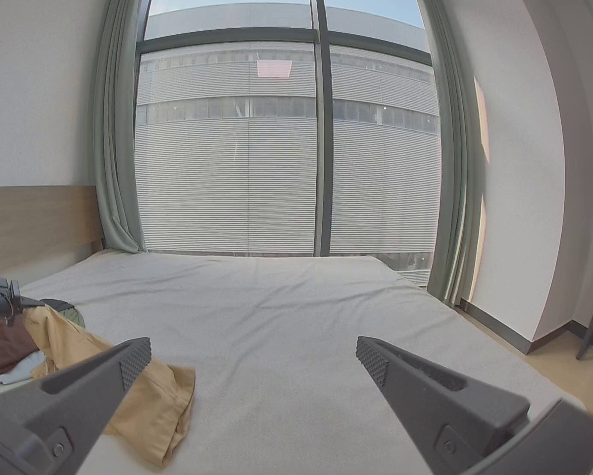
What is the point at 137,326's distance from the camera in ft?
1.84

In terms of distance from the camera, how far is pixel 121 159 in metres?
1.13

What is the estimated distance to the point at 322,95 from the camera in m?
1.35

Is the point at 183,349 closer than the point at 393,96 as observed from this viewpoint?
Yes

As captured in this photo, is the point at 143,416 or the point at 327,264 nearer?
the point at 143,416

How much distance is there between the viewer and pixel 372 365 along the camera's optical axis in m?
0.09

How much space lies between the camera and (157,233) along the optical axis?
1.42 meters

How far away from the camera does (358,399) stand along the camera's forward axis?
0.42 metres

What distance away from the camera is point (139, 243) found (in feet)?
4.30

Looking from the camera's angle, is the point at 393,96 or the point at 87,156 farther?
the point at 393,96

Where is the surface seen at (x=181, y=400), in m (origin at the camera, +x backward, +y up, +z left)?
(-0.328, -0.316, 0.203)

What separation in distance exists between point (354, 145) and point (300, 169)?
417mm

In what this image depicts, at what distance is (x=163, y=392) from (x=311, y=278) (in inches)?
34.44

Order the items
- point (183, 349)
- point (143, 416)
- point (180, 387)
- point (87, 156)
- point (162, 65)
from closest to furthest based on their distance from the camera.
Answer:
1. point (143, 416)
2. point (180, 387)
3. point (183, 349)
4. point (87, 156)
5. point (162, 65)

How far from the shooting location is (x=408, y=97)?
1490 mm

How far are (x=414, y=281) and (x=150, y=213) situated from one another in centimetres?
212.3

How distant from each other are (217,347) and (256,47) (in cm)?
191.3

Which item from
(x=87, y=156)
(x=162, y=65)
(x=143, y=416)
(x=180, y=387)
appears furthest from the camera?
(x=162, y=65)

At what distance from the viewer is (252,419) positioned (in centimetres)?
35.6

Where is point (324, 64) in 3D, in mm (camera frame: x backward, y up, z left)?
(-1304, 1180, -239)

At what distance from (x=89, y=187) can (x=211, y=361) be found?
1.47 metres

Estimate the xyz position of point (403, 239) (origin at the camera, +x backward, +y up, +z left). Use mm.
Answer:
(-1658, -15, -821)

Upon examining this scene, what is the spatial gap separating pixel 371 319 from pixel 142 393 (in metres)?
0.72
